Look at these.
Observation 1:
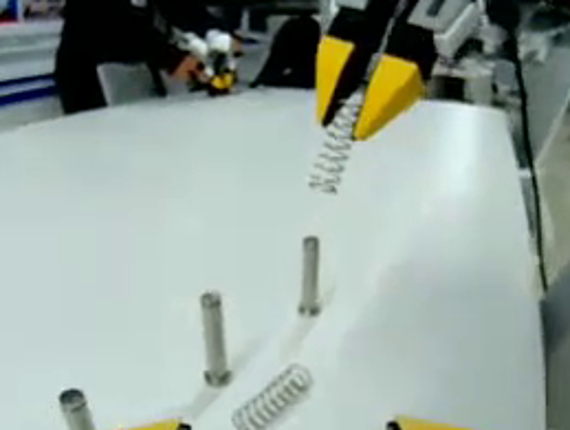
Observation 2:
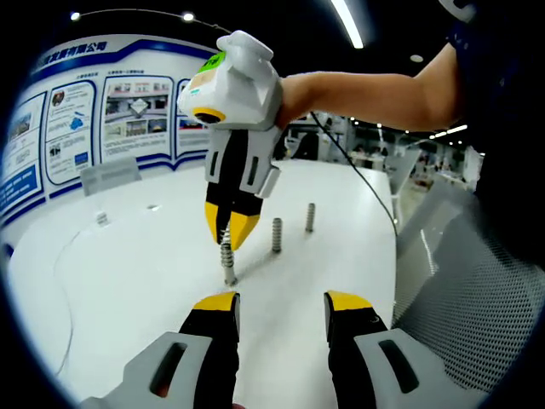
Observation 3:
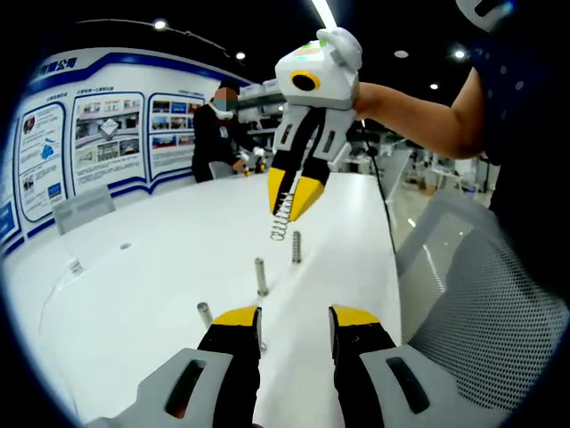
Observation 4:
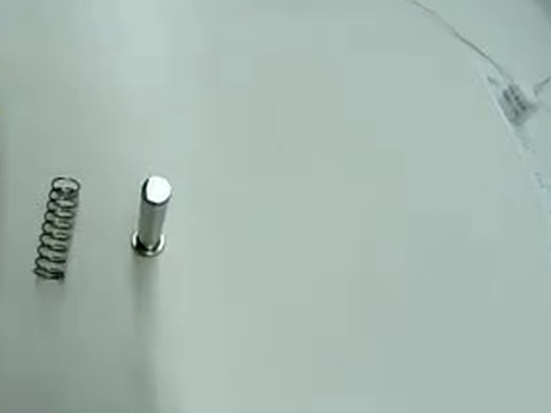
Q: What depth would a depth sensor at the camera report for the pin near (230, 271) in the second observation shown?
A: About 204mm from the camera.
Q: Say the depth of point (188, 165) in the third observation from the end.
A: 2273mm.
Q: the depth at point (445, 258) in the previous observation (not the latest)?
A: It's about 210mm away.
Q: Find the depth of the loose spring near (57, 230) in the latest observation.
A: 179mm from the camera.
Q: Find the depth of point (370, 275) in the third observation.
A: 289mm.
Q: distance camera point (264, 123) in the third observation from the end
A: Maybe 138mm.
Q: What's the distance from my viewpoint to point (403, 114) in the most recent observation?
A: It's 317mm away.
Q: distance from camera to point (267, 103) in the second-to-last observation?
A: 2703mm or so.
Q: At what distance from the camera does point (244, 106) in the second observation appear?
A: Depth: 112mm.
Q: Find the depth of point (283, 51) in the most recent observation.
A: The camera is 303mm from point (283, 51) in the most recent observation.
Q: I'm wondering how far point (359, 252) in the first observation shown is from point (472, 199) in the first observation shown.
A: Somewhere around 239mm.
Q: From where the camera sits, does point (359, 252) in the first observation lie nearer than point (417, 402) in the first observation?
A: Nope
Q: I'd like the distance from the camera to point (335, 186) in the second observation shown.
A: Somewhere near 757mm.
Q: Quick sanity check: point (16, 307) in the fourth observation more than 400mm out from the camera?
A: Nope
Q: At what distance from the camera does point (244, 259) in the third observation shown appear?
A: The depth is 339mm.
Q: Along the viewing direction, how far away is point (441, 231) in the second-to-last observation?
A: 242mm from the camera.
